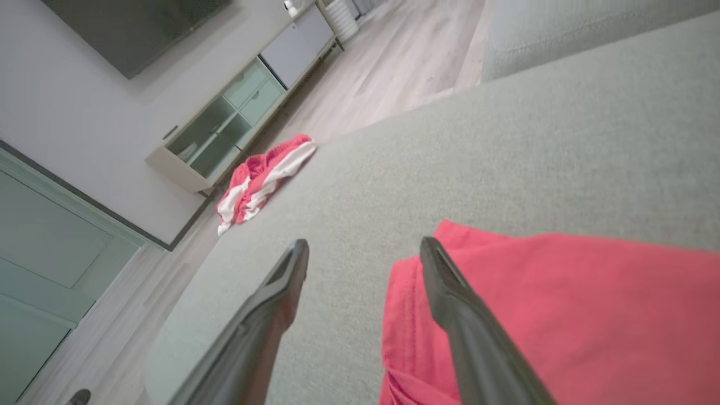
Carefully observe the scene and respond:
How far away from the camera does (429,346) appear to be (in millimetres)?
128

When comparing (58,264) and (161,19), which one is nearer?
(161,19)

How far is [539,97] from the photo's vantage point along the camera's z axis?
242 mm

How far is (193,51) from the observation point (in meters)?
2.148

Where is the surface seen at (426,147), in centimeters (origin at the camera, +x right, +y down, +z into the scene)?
(6.8, -5.5, 28.6)

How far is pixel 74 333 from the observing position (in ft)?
7.028

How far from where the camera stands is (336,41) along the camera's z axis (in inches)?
114.59

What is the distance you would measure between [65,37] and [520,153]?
2.523 m

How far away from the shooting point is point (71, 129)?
160.3 centimetres

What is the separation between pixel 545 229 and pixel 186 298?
50.3 centimetres

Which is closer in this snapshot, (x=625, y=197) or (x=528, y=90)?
(x=625, y=197)

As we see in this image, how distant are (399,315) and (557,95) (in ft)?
0.738

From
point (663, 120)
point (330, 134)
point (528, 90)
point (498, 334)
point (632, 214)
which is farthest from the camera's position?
point (330, 134)

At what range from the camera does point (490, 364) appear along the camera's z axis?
0.057m

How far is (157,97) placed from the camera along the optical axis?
6.421 ft

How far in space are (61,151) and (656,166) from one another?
240.2 centimetres

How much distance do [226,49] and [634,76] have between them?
2754 millimetres

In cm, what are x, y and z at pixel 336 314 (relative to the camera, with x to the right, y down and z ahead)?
(-1.9, 8.9, 21.3)

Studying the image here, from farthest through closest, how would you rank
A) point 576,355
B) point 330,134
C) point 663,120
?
point 330,134, point 663,120, point 576,355

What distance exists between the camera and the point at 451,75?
4.006 ft

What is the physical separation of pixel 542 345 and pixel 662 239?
0.083 m

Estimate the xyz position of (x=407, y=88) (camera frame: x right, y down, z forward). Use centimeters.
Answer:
(23.4, -56.1, 140.4)

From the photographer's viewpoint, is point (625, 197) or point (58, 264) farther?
point (58, 264)
